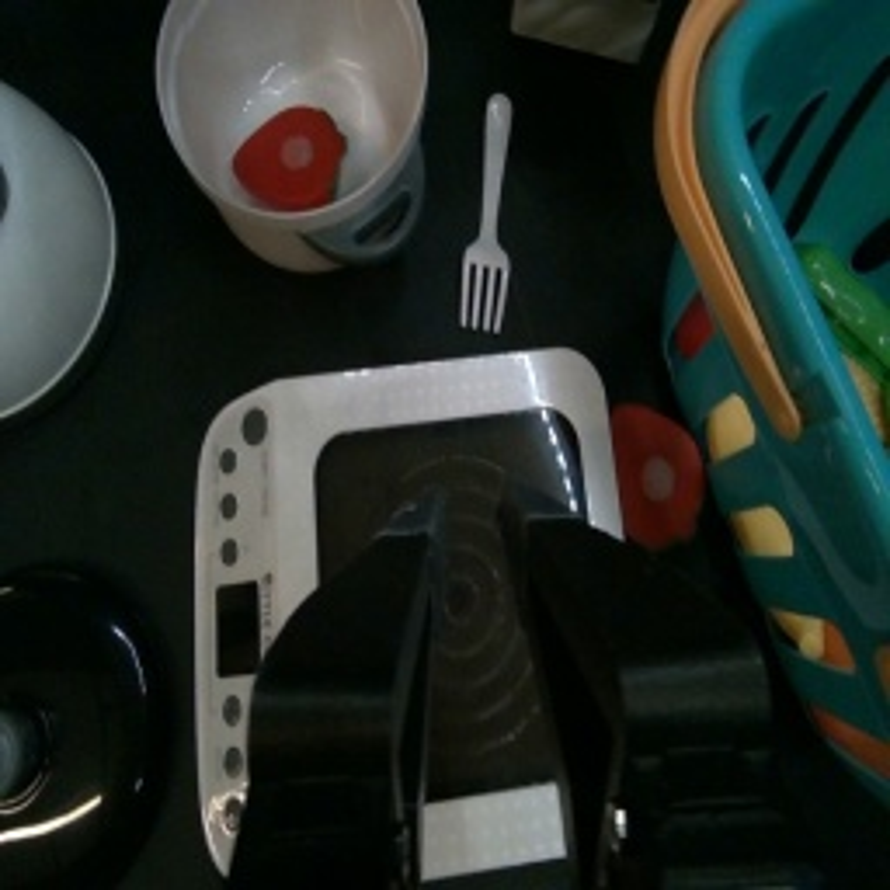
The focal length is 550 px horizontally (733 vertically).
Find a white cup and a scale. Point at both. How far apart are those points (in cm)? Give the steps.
White cup: pixel (217, 71), depth ≈ 26.5 cm
Scale: pixel (349, 436), depth ≈ 23.9 cm
Offset in the image plane ≈ 15.2 cm
Depth offset = 26.5 − 23.9 = 2.6 cm
Total distance = √(offset in the image plane² + depth offset²) = √(15.2² + 2.6²) = 15.4 cm
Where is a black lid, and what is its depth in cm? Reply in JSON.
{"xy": [50, 714], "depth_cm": 21.0}
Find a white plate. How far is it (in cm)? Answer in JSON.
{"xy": [29, 265], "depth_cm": 23.1}
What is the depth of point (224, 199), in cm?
22.7
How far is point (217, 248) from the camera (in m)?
0.277
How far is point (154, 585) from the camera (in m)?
0.241
